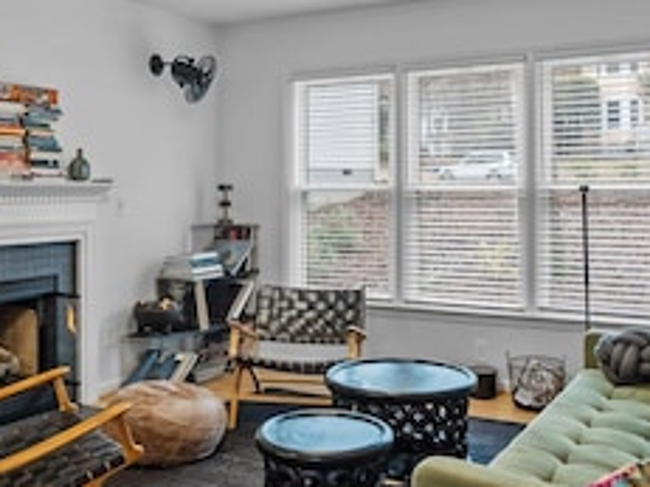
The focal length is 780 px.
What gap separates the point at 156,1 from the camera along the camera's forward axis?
197 inches

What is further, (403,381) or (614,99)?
(614,99)

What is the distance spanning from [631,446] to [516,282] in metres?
2.50

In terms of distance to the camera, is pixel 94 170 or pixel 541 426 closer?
pixel 541 426

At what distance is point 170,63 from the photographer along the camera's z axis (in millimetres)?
5252

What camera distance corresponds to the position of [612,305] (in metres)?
4.64

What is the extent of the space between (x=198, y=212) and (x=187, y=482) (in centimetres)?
257

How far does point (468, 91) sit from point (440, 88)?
0.62 ft

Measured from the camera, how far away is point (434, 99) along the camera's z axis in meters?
5.09

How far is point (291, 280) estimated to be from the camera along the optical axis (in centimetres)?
561

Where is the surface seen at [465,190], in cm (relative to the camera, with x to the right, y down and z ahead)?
(90, -35, 500)

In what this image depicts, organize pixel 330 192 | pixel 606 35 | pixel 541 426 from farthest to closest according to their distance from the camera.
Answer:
1. pixel 330 192
2. pixel 606 35
3. pixel 541 426

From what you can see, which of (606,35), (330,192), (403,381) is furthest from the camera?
(330,192)

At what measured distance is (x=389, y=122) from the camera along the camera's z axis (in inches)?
206

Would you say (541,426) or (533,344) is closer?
(541,426)

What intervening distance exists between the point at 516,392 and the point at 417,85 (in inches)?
80.1

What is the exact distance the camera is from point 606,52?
4522 mm

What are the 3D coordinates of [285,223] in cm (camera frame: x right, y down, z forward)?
(-28, -15, 558)

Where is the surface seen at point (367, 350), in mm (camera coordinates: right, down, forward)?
(286, 722, 5344)

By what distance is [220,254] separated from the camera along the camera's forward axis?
213 inches

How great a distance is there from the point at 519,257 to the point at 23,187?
292 cm

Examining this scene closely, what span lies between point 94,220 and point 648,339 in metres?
3.10

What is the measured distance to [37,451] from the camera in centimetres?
237
